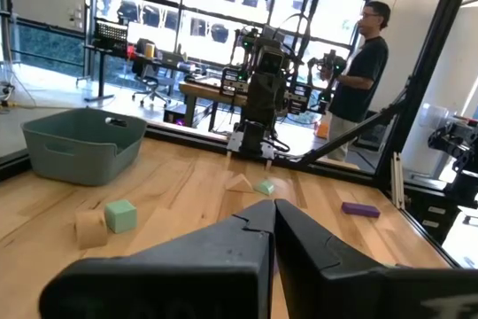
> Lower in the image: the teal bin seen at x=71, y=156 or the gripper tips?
the gripper tips
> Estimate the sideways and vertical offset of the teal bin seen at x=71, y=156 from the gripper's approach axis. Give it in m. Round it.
left 0.28 m, down 0.08 m
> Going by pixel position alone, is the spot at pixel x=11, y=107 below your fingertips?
no
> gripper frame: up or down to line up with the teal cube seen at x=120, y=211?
down
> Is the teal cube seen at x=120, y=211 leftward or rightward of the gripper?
left
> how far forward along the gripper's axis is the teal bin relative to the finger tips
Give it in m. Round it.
0.31 m
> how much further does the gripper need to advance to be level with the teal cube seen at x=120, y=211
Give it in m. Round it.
0.23 m
